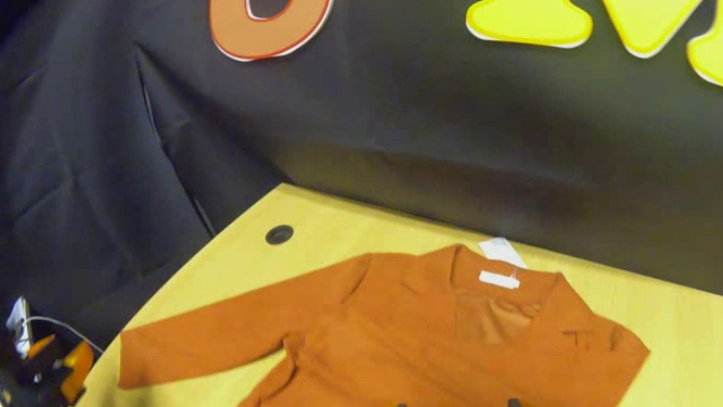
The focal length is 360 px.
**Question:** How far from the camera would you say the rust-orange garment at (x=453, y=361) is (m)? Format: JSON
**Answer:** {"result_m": 0.347}

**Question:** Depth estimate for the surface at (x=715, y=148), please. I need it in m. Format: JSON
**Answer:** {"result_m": 0.207}

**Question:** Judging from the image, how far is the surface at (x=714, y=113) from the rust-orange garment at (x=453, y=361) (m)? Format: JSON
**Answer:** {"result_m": 0.421}

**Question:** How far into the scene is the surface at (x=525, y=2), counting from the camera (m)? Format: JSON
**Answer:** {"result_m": 0.245}

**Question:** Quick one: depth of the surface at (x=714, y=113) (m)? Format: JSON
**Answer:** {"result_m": 0.190}

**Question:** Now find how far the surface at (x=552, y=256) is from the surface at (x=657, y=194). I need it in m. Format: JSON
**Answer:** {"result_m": 0.218}

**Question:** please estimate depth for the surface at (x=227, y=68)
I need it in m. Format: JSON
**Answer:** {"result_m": 0.525}

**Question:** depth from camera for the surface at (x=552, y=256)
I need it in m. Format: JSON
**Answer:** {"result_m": 0.471}

